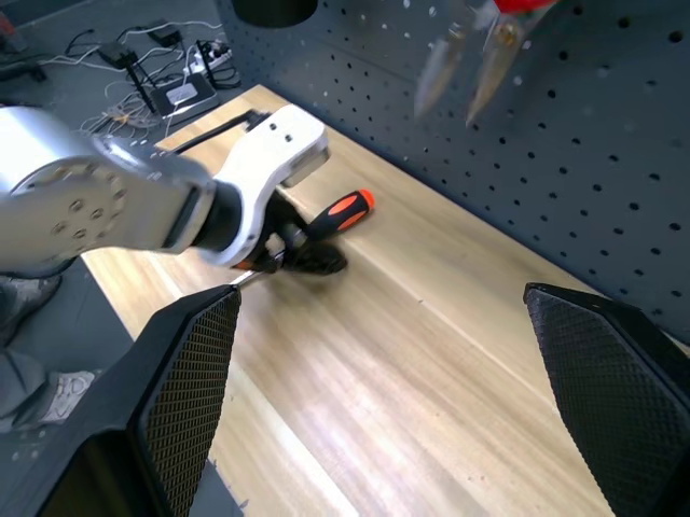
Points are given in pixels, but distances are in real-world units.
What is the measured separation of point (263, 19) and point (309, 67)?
16.5cm

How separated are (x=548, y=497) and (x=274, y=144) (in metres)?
0.28

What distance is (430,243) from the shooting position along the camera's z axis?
1.233 ft

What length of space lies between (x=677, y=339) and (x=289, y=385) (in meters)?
0.28

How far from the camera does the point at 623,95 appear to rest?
224 millimetres

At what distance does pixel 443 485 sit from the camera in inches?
10.36

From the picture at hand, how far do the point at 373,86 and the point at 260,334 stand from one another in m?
0.24

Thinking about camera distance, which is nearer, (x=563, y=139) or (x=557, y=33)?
(x=557, y=33)

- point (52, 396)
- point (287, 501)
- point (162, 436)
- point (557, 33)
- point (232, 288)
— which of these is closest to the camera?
point (162, 436)

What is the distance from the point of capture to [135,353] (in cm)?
6.9

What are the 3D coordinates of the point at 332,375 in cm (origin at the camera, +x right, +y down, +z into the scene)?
(-0.5, 8.7, 31.4)

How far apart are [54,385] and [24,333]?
0.33m

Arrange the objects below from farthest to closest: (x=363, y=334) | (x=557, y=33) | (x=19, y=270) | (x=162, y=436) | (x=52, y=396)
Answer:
1. (x=52, y=396)
2. (x=363, y=334)
3. (x=557, y=33)
4. (x=19, y=270)
5. (x=162, y=436)

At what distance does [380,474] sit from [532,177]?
0.23m

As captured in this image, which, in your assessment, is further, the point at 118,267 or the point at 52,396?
the point at 52,396

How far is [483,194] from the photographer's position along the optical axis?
365 mm

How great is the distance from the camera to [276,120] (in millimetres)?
287

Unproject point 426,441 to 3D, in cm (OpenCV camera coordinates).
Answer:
(5.7, 12.1, 28.0)

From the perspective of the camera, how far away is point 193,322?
0.251ft

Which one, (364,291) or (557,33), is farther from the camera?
(364,291)

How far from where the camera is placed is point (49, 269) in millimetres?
203

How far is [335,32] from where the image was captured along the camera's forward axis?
37.9cm

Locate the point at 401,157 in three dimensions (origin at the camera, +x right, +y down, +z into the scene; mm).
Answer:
(62, -101, 425)
